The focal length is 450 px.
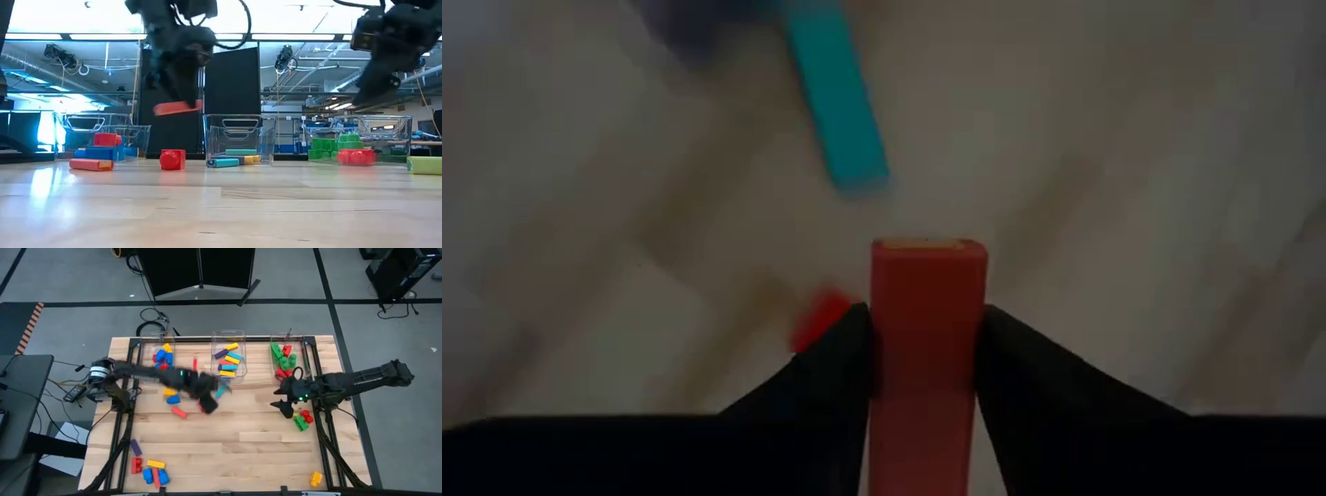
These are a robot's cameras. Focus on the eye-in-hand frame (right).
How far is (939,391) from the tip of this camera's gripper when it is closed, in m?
0.017

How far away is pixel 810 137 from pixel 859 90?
1.19 inches

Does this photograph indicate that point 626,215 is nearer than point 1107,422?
No

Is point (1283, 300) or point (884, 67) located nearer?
point (884, 67)

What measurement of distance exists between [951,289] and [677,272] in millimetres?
146

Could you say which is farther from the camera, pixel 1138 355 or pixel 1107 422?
pixel 1138 355

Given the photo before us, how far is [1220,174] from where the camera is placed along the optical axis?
237 millimetres

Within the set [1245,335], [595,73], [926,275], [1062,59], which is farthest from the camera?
[1245,335]

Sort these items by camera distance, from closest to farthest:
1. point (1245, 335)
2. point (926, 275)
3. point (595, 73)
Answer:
point (926, 275) < point (595, 73) < point (1245, 335)

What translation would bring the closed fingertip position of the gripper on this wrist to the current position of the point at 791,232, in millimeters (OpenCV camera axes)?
(-53, -28, 91)

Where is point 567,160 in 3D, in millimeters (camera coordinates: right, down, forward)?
(-133, -38, 184)

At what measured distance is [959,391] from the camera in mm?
99

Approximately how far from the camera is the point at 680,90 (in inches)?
7.49

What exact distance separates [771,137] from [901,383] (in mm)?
141

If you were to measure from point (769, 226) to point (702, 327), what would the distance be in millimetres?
53

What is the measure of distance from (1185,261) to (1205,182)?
4.4 cm

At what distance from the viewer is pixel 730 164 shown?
195mm

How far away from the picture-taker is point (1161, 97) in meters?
0.229

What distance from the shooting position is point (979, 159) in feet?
0.702

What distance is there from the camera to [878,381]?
0.093 meters

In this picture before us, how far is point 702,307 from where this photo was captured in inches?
7.69

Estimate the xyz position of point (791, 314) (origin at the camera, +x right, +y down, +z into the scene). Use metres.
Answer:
(-0.043, 0.028, 0.202)

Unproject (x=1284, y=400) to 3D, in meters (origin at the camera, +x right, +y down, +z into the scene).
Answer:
(0.225, 0.084, 0.250)

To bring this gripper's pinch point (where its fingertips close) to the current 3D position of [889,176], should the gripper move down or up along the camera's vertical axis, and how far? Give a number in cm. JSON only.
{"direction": "up", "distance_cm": 5.4}

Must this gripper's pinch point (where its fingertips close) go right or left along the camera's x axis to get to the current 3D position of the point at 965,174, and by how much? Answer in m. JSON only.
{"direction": "right", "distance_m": 0.028}

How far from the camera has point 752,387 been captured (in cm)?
20.0

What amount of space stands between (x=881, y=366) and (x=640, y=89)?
0.553 feet
